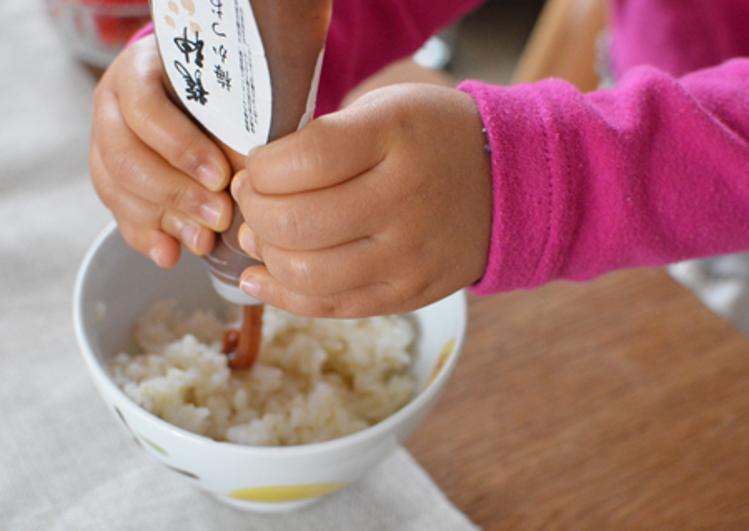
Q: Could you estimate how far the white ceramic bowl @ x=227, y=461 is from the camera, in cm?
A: 27.7cm.
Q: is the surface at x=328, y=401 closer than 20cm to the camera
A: No.
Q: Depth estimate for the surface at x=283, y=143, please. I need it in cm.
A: 24.9cm.
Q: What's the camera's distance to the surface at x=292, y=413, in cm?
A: 32.1cm.
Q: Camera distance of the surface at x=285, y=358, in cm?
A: 34.5cm.
